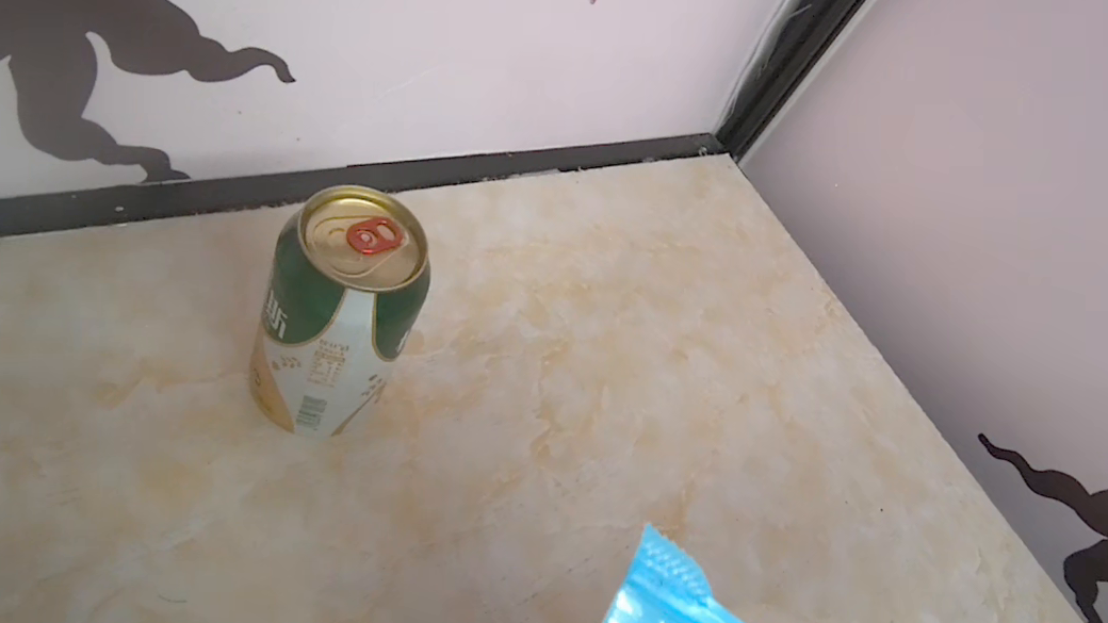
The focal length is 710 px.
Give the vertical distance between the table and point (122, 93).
around 1.5 in
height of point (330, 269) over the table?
around 4.4 in
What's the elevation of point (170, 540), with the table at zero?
around 0.0 in
